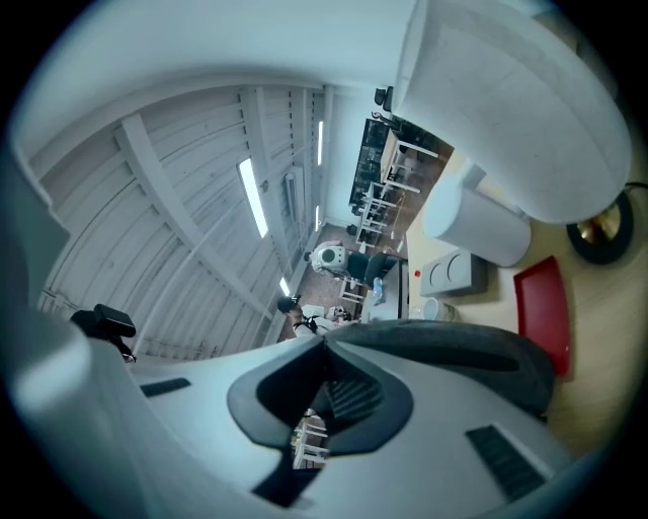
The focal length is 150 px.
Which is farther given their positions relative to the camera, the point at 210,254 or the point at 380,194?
the point at 380,194

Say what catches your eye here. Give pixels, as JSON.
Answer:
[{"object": "bag", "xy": [456, 355]}]

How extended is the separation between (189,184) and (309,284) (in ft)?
12.443

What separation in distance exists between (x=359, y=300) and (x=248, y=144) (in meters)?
4.660

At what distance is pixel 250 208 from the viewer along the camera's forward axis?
183.3 centimetres

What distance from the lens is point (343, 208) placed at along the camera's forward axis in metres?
5.125

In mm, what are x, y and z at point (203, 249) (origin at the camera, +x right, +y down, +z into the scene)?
(-1445, -81, 1572)

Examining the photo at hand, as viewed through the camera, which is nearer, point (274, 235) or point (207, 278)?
point (207, 278)

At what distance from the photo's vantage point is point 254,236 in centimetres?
298.2

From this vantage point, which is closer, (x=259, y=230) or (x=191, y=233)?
(x=191, y=233)

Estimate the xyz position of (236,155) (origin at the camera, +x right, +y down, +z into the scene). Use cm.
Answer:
(-131.0, -153.9, 189.4)

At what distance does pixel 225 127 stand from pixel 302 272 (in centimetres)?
392.2

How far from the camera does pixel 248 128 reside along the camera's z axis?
5.878 ft

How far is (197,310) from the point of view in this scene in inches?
71.79

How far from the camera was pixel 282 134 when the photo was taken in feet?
9.134

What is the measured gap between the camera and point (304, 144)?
3.310m

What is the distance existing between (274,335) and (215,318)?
6.438 feet

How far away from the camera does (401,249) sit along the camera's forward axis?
269.1 centimetres
